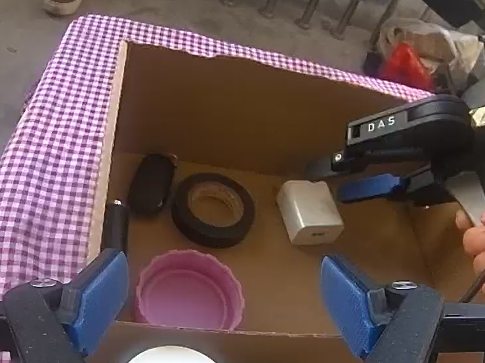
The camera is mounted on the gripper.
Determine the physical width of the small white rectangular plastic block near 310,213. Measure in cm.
About 4.4 cm

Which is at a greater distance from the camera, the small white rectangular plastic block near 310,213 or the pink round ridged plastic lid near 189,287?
The small white rectangular plastic block

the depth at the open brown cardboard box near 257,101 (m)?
About 0.376 m

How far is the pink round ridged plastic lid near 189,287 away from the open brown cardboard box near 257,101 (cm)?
About 14.9 cm

